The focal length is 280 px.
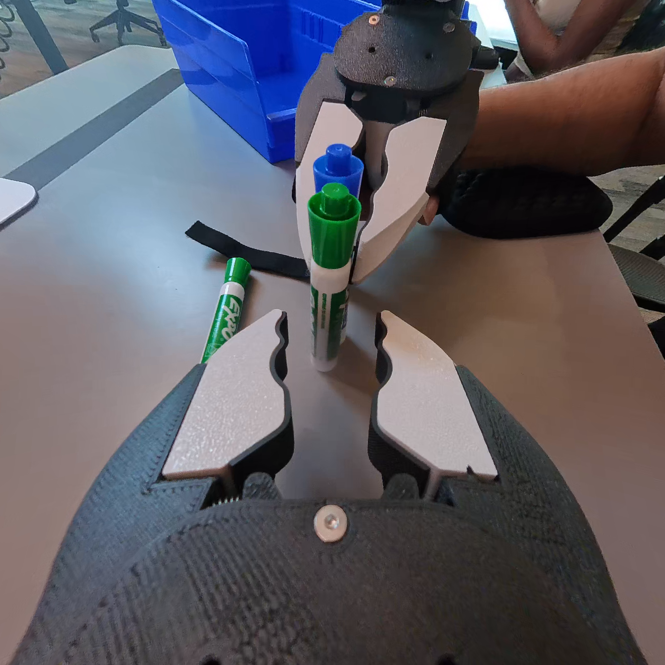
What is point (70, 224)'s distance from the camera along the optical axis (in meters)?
0.25

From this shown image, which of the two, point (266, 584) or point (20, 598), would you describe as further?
point (20, 598)

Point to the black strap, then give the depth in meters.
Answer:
(251, 255), 0.239 meters

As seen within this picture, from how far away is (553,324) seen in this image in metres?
0.22

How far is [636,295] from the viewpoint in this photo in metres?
0.35

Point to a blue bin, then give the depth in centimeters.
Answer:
[223, 72], 29.6 centimeters

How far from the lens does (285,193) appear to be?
297 mm

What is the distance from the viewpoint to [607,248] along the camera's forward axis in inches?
10.80

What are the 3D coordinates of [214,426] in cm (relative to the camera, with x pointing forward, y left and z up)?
(7.2, 3.0, -2.4)

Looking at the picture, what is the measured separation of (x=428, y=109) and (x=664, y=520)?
0.25 meters

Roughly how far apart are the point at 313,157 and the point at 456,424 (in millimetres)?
145

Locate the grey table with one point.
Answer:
[108, 342]

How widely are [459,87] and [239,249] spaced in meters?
0.18

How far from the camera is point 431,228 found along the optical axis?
0.28m

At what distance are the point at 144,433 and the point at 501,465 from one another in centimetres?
8.6

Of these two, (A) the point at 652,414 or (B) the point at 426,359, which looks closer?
(B) the point at 426,359

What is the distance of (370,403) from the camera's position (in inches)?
7.02

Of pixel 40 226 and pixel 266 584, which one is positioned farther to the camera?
pixel 40 226

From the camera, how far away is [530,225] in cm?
26.7

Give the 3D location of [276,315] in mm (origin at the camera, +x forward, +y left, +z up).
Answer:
(119, 24, 7)

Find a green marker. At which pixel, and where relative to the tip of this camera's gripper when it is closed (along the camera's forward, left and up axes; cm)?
(329,287), offset (-2.7, 0.1, 1.0)
